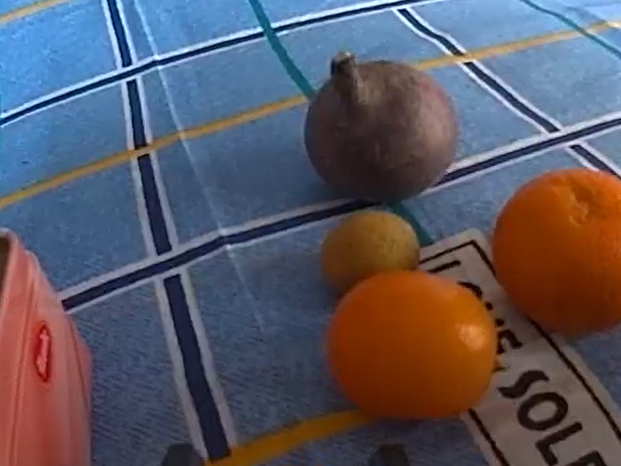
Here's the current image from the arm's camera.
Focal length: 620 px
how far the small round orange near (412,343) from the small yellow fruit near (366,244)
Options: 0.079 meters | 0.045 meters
0.045 meters
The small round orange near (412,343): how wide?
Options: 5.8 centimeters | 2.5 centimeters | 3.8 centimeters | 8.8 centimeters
3.8 centimeters
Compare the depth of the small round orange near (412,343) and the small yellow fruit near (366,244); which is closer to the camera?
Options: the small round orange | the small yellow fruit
the small round orange
